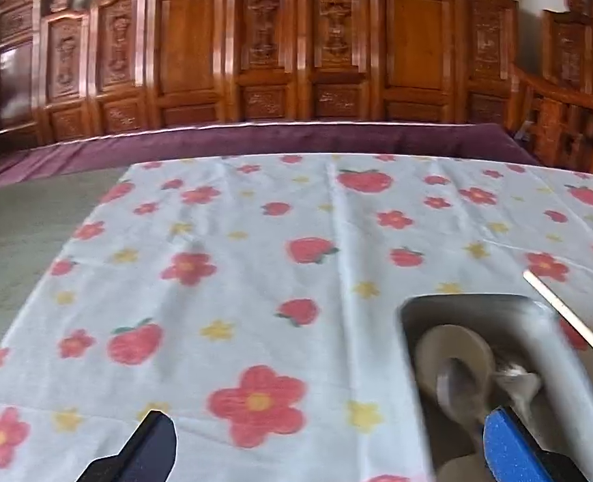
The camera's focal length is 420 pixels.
checking depth order, point (370, 113) or point (114, 417) nearer the camera? Answer: point (114, 417)
I need to know which of point (267, 132) and the tray at (563, 353) is farther from the camera. Answer: point (267, 132)
how far point (119, 34) from the tray at (563, 353) Answer: about 146.2 centimetres
Give me the depth of point (406, 405). Answer: about 22.4 centimetres
Would point (422, 232) be more than 60 centimetres from the camera in this shot? True or false? Answer: false
Tell me the distance from the viewpoint to point (315, 180). Answer: about 58.9 centimetres
What is the distance between the camera and point (119, 34)? Answer: about 120.0 centimetres
